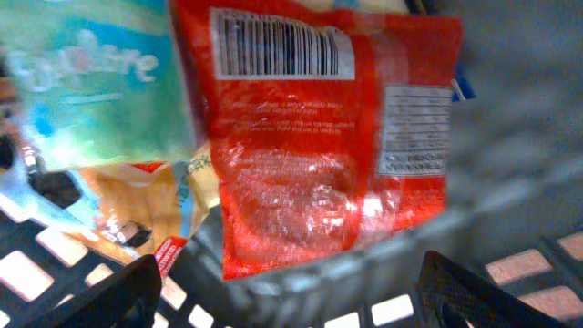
Estimate the camera-relative 3D coordinates of the barcode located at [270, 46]. Units: cm. Axes: x right, y down, z forward. -> (-0.7, -3.6, 9.0)
If the camera's axes are x right, y down, z forward, what are the coordinates of the white label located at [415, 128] relative to the camera, in cm? -> (4.3, -1.3, 10.3)
